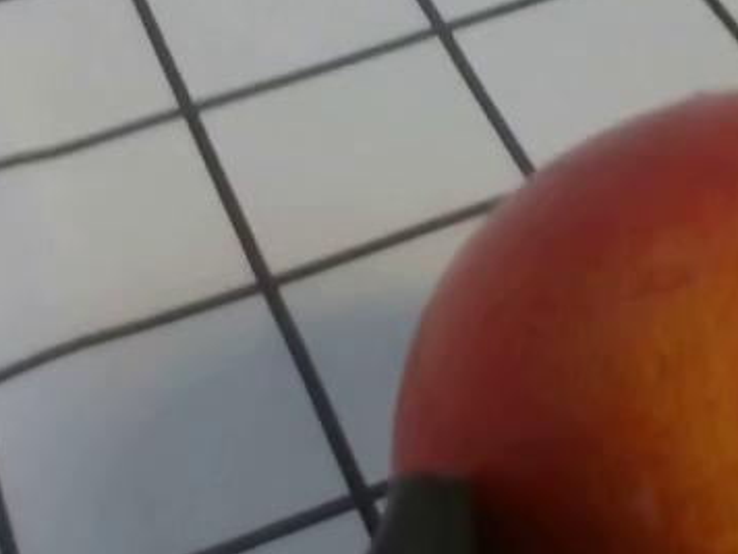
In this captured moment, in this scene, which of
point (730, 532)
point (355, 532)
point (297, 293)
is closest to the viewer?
point (730, 532)

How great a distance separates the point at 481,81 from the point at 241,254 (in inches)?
2.08

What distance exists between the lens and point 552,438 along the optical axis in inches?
4.15

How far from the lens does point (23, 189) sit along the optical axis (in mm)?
222

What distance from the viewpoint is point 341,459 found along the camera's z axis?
19.0 cm

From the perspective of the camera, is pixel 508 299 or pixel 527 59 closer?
pixel 508 299

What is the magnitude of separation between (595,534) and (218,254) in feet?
0.401

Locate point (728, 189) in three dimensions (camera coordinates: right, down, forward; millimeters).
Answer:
(31, -8, 109)

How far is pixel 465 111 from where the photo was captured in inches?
8.75

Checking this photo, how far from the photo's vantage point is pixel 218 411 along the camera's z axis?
196 mm

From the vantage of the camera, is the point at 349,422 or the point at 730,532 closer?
the point at 730,532

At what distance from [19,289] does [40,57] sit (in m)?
0.052

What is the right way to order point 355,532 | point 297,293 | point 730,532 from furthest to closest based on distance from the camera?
point 297,293
point 355,532
point 730,532

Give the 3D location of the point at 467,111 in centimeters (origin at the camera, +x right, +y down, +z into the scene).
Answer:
(1.7, -2.9, 22.2)

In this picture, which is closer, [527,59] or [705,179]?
[705,179]

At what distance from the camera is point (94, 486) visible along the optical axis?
0.620ft

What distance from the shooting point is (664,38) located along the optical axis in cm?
22.2

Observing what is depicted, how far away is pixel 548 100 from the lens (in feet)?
0.712

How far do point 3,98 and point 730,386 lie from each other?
0.169 metres

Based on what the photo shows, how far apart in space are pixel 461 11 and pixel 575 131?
0.116 feet

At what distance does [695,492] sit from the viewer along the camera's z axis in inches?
3.89

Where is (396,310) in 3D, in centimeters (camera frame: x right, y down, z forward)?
(0.5, 0.5, 20.3)

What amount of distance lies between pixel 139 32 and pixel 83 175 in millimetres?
34
